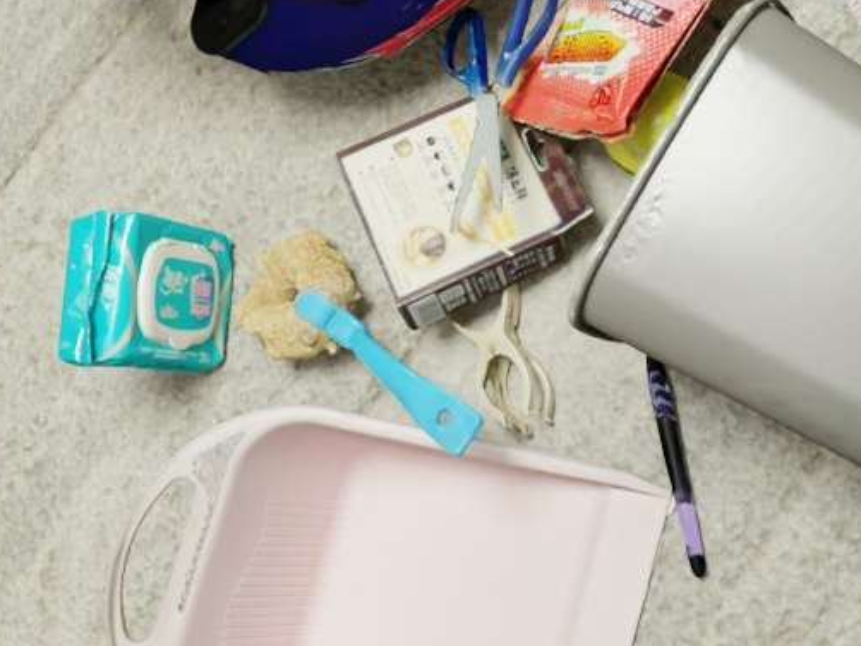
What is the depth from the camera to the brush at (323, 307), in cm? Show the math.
Edge pixels: (258, 258), (473, 441)
True span across the line of sight: about 16.6 cm
Span in pixels = sqrt((473 - 258)^2 + (441 - 258)^2) = 282 px
Focal length: about 1570 px
Distance = focal length * true span / span in pixels = 1570 * 16.6 / 282 = 92.4 cm
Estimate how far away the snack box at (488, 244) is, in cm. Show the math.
Edge pixels: (369, 242), (570, 156)
True span across the line of sight: about 13.1 cm
Span in pixels = sqrt((570 - 369)^2 + (242 - 156)^2) = 219 px
Distance = focal length * true span / span in pixels = 1570 * 13.1 / 219 = 93.9 cm
